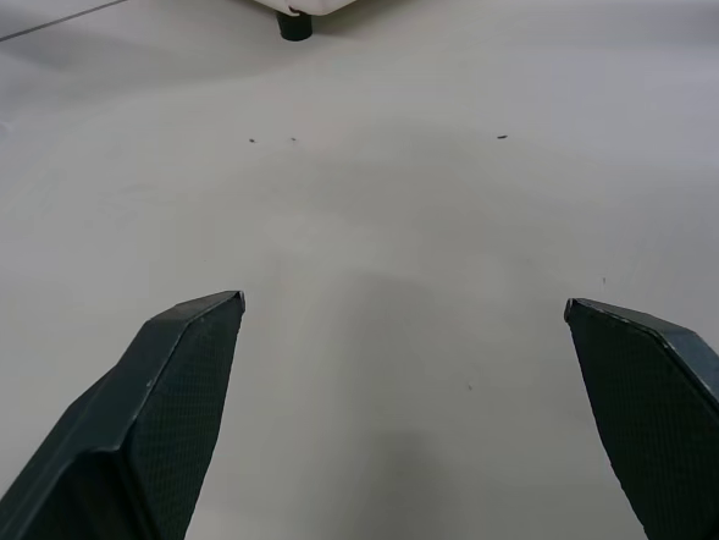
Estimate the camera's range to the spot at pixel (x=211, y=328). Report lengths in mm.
About 83 mm.
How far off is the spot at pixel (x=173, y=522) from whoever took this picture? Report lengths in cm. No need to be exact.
Looks like 7 cm.
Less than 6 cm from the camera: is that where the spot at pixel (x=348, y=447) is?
No.
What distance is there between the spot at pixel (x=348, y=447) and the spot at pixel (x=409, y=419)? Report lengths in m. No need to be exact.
approx 0.02 m
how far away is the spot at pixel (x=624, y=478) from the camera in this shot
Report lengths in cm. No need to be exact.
Roughly 8 cm from the viewpoint.
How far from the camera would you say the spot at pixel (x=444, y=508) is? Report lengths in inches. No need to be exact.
Estimated at 4 in.
